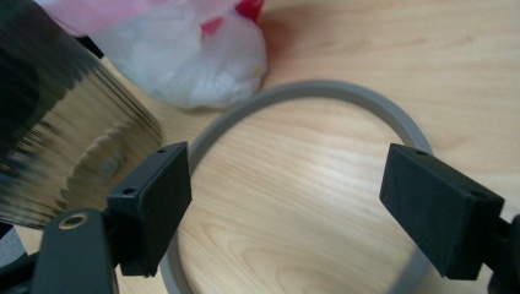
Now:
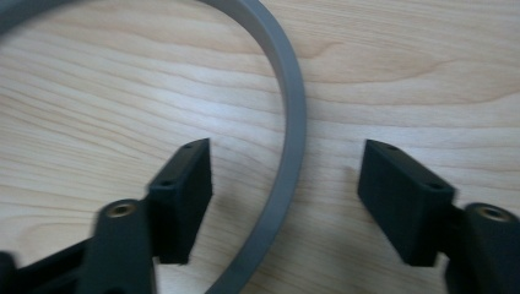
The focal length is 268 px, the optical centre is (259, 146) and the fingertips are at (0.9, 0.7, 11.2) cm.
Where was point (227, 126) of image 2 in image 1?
[375, 198]
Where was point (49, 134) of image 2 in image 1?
[254, 191]
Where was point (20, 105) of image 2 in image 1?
[238, 171]
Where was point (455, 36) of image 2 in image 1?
out of view
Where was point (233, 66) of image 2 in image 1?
[379, 153]
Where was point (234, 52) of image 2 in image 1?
[380, 142]
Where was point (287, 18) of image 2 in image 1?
[423, 117]
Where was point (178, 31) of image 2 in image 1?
[337, 126]
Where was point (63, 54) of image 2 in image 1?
[261, 140]
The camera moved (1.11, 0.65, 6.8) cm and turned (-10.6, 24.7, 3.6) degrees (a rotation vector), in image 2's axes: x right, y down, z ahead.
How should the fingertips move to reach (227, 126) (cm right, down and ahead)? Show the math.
Match in image 1: (375, 198)
Lens distortion: small
Corrected for the turn = (375, 198) rotated by (10.6, -24.7, -3.6) degrees = (253, 142)
Parallax in x = 253 - 227 = 26 px
Pixels from centre = 253 - 259 = -6 px
Depth = (focal length × move right - pixels from centre × move ahead) / parallax = (268 × 1.11 - (-6) × 6.8) / 26 = (297.48 - (-40.8)) / 26 = 338.28 / 26 = 13.0 cm
Right of the camera = (x - centre x) × depth / focal length = (227 - 259) × 13.0 / 268 = -1.6 cm
Down from the camera = (y - centre y) × depth / focal length = (126 - 146) × 13.0 / 268 = -1.0 cm
From the fingertips = (right, down, depth) - fingertips = (-1.6, -1.0, 13.0) - (0.9, 0.7, 11.2) = (-2.5, -1.7, 1.8) cm
If I closed now, would that point be between the fingertips? no
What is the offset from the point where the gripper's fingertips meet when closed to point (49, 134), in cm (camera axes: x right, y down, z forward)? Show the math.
Match in image 1: (254, 191)
Lens distortion: small
Corrected for the turn = (254, 191) rotated by (10.6, -24.7, -3.6) degrees = (132, 147)
Parallax in x = 132 - 49 = 83 px
Pixels from centre = 132 - 259 = -127 px
Depth = (focal length × move right - pixels from centre × move ahead) / parallax = (268 × 1.11 - (-127) × 6.8) / 83 = (297.48 - (-863.6)) / 83 = 1161.08 / 83 = 14.0 cm
Right of the camera = (x - centre x) × depth / focal length = (49 - 259) × 14.0 / 268 = -11.0 cm
Down from the camera = (y - centre y) × depth / focal length = (134 - 146) × 14.0 / 268 = -0.6 cm
From the fingertips = (right, down, depth) - fingertips = (-11.0, -0.6, 14.0) - (0.9, 0.7, 11.2) = (-11.9, -1.3, 2.8) cm
If I closed now, would that point be between the fingertips? no
